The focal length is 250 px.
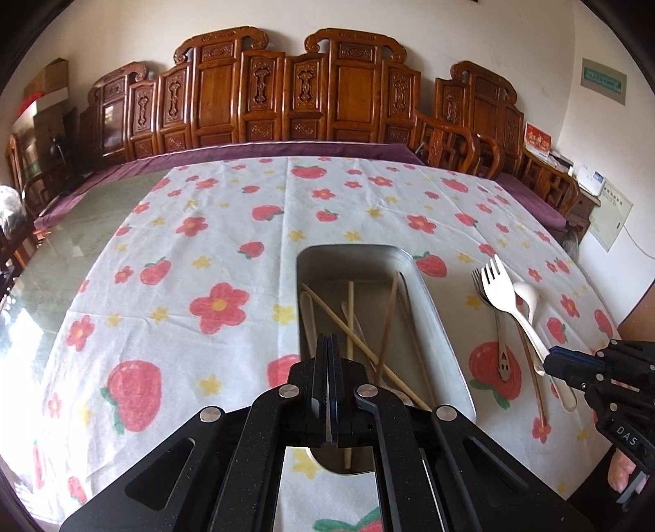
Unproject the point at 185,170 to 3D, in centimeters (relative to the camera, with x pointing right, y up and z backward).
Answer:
(-37.2, 28.5, -54.2)

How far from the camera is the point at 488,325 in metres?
0.26

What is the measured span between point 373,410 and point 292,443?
1.10 inches

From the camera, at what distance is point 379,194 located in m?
0.47

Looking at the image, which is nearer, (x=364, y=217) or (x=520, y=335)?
(x=520, y=335)

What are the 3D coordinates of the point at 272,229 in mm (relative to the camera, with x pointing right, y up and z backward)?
(-80, 72, -362)

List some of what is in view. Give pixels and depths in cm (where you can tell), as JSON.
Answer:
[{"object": "metal box", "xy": [444, 339], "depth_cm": 18.8}, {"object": "cream plastic fork", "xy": [511, 306], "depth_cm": 26.4}, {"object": "bare glass tabletop", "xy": [73, 241]}]

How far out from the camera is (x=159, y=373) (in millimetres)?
194

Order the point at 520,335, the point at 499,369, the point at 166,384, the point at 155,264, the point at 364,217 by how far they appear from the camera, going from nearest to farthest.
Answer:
the point at 166,384
the point at 499,369
the point at 520,335
the point at 155,264
the point at 364,217

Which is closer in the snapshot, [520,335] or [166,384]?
[166,384]

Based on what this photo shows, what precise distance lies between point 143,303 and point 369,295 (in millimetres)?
275

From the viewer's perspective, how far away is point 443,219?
1.407ft

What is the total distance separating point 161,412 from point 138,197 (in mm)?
508

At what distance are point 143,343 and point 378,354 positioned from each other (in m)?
0.25

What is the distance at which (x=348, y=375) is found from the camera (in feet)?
0.30

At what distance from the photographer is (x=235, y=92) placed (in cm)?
93.6

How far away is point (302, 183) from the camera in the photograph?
482 millimetres

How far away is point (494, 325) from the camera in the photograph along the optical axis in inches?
10.36
